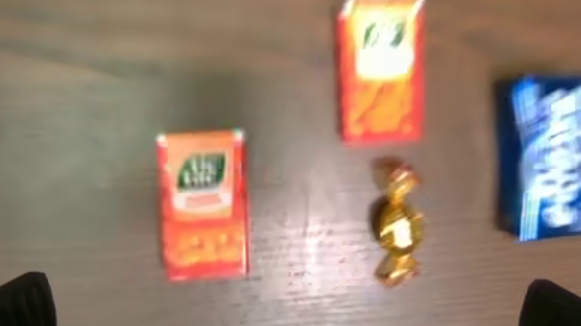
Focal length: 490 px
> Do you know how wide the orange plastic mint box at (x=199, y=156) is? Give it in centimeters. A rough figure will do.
4
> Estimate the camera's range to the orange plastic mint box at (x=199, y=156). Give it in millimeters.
213
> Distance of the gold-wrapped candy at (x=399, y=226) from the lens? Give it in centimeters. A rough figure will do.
23
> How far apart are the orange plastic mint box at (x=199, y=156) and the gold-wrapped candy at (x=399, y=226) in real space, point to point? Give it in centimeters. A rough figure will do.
10
